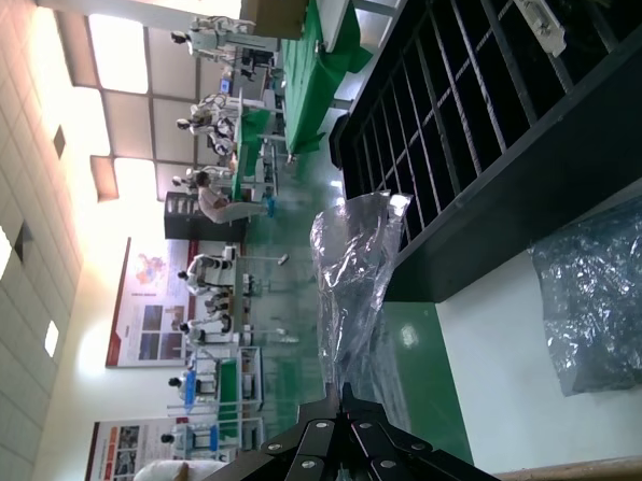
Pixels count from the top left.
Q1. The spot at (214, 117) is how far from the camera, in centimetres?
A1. Along the camera's viewing axis, the spot at (214, 117) is 605.0 centimetres out.

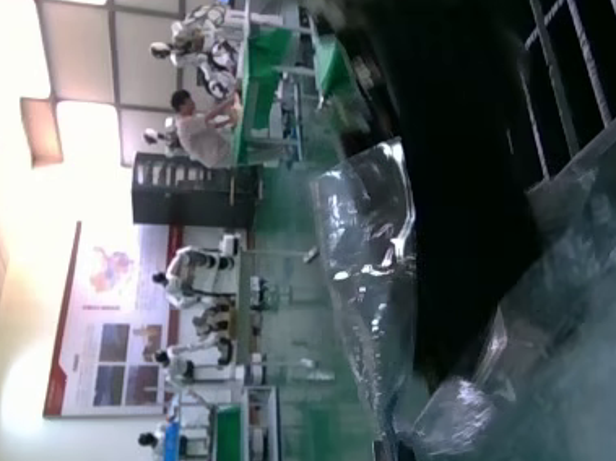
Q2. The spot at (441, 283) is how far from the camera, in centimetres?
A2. Along the camera's viewing axis, the spot at (441, 283) is 19.8 centimetres out.

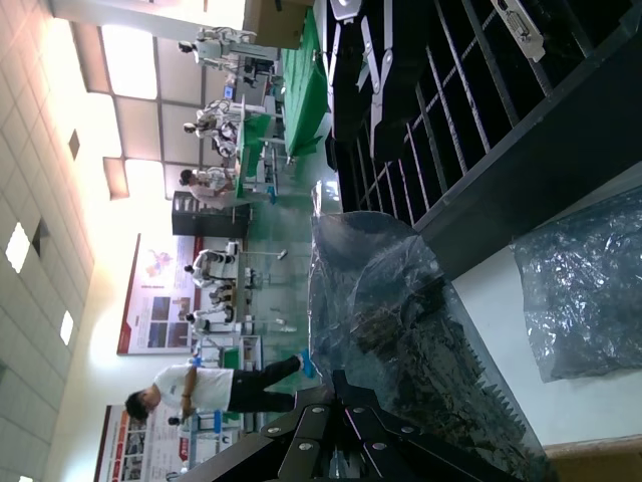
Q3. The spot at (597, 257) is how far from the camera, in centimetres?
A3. Along the camera's viewing axis, the spot at (597, 257) is 34.8 centimetres out.

